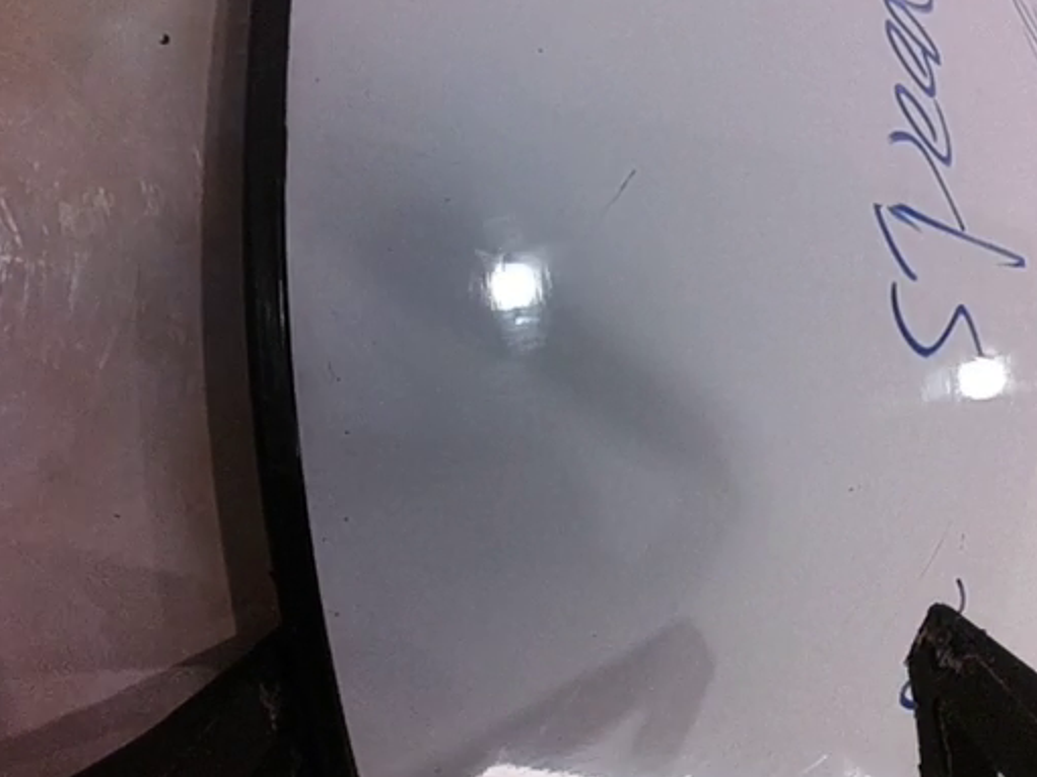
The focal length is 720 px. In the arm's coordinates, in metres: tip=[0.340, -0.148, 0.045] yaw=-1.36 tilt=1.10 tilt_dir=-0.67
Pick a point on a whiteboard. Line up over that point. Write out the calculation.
Whiteboard: pixel (711, 349)
Spot straight below the gripper: (497, 633)
Error right in the picture: about 0.040 m
Error up in the picture: about 0.047 m
Picture right, in the arm's axes = (cos(yaw), sin(yaw)) = (cos(-1.36), sin(-1.36)) = (0.209, -0.978)
Picture up, in the arm's axes = (-sin(yaw), cos(yaw)) = (0.978, 0.209)
Move = error right * picture right + error up * picture up = 0.040 * (0.209, -0.978) + 0.047 * (0.978, 0.209) = (0.054, -0.029) m
New position = tip + move = (0.340, -0.148) + (0.054, -0.029) = (0.394, -0.177) m
Distance to move = sqrt(0.054^2 + (-0.029)^2) = 0.061 m
Lined up before the move (within 0.02 m)? 0.061 >= 0.02, so no
